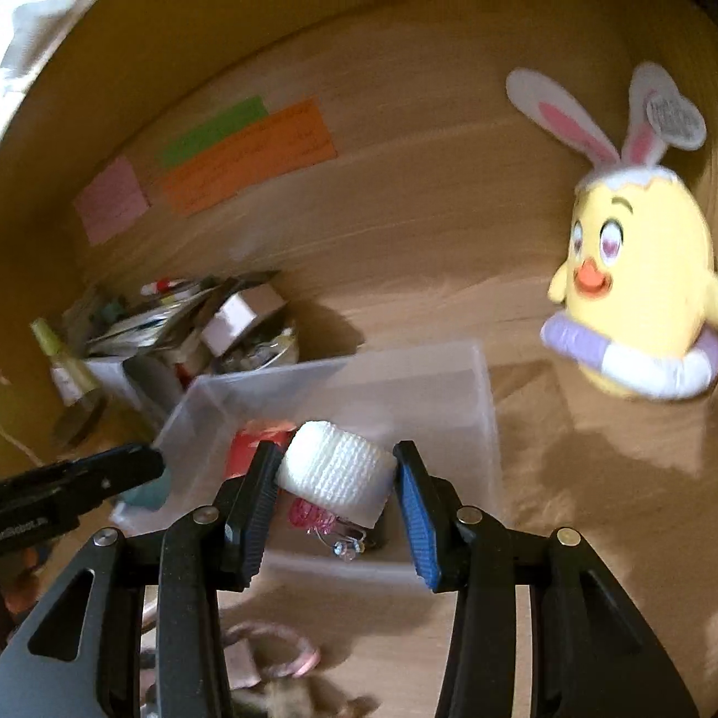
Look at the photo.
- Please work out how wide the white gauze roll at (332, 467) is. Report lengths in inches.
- ~1.0 inches
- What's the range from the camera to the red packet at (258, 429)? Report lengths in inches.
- ~11.7 inches
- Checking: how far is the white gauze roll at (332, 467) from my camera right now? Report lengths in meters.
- ~0.102 meters
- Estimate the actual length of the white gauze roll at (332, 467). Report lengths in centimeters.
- ~3.7 centimeters
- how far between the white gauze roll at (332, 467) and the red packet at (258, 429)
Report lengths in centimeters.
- ~20.8 centimeters
